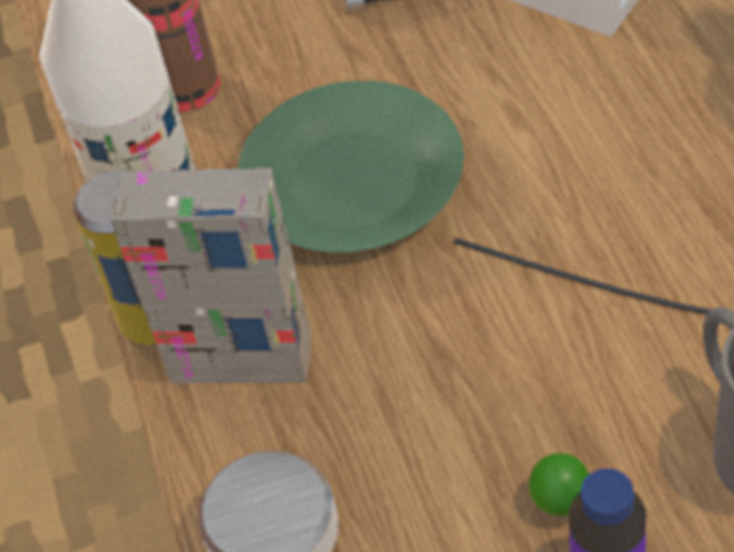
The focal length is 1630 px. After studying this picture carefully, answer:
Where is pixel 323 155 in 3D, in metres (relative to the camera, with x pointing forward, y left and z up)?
(1.236, 0.033, 0.091)

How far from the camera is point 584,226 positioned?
117.0 cm

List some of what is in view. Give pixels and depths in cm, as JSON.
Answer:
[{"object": "bottle", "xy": [103, 57], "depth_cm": 103.9}, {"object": "box", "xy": [214, 274], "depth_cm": 102.5}, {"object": "plate", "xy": [356, 164], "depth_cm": 122.7}]

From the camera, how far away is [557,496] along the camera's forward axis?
1003 millimetres

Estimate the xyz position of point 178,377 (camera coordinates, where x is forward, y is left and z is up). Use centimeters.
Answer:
(112.1, 12.9, -6.9)

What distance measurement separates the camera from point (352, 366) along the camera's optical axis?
111.9cm

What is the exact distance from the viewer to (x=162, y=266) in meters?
1.022

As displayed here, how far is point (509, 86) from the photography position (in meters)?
1.263

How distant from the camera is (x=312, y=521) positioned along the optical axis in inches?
39.75

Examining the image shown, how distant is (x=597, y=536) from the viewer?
37.00 inches

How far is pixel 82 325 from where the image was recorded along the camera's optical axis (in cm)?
224.5
